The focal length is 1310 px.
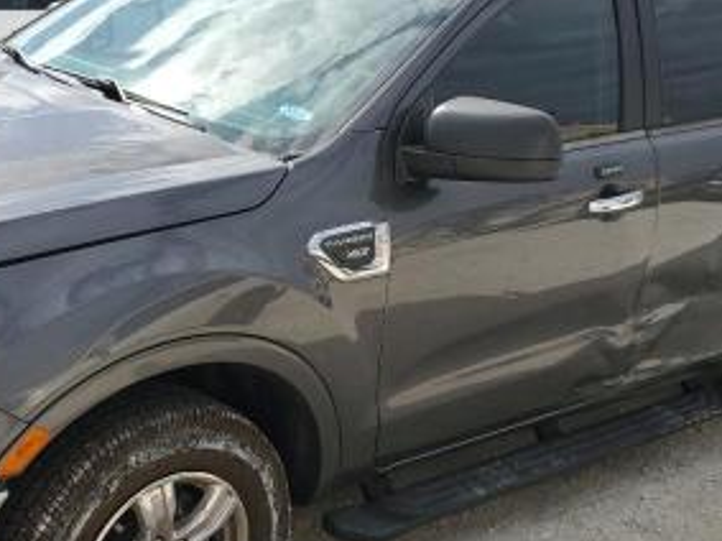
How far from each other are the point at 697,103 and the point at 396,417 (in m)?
1.58

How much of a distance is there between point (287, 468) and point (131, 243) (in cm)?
90

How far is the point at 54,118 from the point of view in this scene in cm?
332

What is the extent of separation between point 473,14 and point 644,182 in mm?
819

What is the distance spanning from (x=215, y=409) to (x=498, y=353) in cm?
97

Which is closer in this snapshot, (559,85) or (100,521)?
(100,521)

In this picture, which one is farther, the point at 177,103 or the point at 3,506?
the point at 177,103

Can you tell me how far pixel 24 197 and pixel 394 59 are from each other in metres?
1.10

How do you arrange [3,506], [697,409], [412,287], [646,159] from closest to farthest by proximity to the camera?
[3,506] → [412,287] → [646,159] → [697,409]

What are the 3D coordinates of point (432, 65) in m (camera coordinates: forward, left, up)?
(3.42, -0.18, 0.53)

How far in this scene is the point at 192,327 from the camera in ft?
9.44

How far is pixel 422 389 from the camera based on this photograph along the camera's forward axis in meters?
3.51

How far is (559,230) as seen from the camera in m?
3.74

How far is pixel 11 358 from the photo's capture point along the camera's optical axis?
259 centimetres

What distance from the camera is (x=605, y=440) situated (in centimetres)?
435

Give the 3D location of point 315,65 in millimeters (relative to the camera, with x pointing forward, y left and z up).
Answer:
(3467, 122, 539)

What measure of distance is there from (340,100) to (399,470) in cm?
107

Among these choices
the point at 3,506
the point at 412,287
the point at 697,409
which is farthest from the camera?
the point at 697,409

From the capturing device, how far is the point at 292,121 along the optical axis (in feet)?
10.9

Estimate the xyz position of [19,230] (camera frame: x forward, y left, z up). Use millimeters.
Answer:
(2656, 701, 81)

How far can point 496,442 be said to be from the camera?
4114 mm

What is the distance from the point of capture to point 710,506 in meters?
4.59

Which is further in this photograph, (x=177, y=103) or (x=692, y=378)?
(x=692, y=378)
